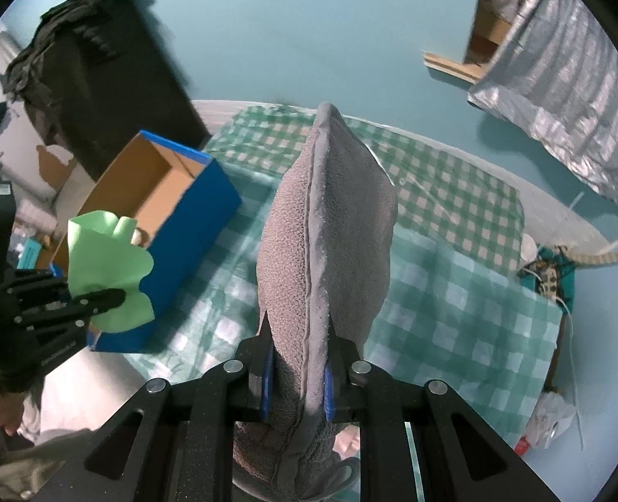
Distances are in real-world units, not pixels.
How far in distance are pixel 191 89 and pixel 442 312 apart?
1.264 meters

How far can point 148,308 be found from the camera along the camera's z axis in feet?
0.629

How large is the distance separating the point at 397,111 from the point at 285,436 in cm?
87.3

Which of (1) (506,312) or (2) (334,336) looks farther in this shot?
(1) (506,312)

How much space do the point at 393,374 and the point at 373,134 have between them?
761 mm

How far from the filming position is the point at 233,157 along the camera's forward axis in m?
0.874

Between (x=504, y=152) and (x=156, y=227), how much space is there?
0.989m

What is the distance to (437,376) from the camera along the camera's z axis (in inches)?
10.70

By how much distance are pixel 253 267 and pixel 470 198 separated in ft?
2.437

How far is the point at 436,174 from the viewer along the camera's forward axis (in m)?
0.744

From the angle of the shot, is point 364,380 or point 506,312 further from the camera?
point 506,312

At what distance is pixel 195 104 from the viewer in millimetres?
1017

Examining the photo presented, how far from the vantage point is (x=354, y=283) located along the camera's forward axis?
128 millimetres

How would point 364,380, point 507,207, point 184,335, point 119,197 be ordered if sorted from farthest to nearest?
point 507,207 → point 119,197 → point 184,335 → point 364,380

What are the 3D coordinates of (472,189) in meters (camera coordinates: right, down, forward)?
(0.552, -0.209, 0.710)

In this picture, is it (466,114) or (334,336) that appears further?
(466,114)

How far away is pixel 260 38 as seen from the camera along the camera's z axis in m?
0.592

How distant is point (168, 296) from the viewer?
0.332 metres

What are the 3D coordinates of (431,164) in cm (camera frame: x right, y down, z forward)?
(41.4, -29.1, 74.7)

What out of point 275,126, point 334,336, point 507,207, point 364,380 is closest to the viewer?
point 364,380

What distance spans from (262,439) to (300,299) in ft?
0.203

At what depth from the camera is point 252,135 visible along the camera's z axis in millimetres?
898

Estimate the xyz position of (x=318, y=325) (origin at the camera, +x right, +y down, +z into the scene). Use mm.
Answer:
(4, 27, 90)
